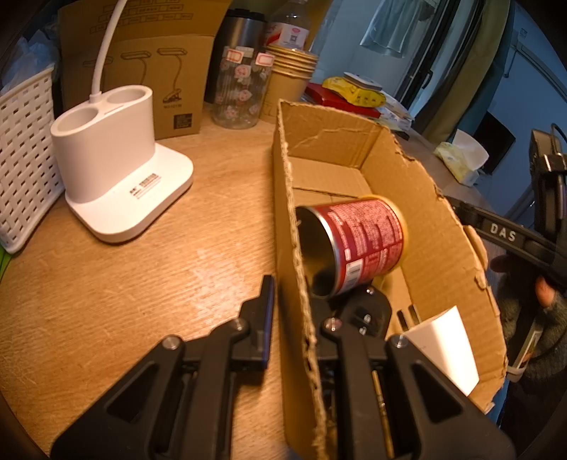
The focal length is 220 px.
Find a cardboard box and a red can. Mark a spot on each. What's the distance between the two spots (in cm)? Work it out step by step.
Cardboard box: at (329, 154), depth ≈ 23.3 cm
Red can: at (355, 241), depth ≈ 10.1 cm
Difference in the image plane ≈ 9.3 cm
Depth difference = 23.3 - 10.1 = 13.2 cm
Total distance = √(difference in the image plane² + depth difference²) = √(9.3² + 13.2²) = 16.1 cm
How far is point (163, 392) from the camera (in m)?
0.042
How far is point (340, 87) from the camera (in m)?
0.362
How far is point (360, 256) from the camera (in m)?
0.101
